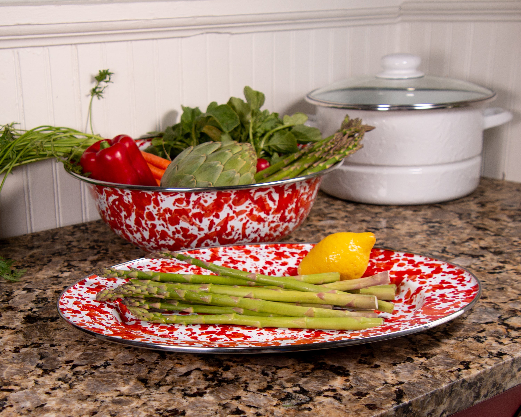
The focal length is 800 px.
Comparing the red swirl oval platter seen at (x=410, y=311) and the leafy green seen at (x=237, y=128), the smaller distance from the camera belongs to the red swirl oval platter.
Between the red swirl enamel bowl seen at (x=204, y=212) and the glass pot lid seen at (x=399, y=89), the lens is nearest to the red swirl enamel bowl.
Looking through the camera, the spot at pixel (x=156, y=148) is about 103.6 centimetres away.
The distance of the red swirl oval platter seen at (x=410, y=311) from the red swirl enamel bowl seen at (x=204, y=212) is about 24.4 centimetres.
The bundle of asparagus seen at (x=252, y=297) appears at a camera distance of 73.5 centimetres.
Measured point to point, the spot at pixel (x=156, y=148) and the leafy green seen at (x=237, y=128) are 10.8 centimetres apart.
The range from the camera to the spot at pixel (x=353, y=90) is 110.7 centimetres.
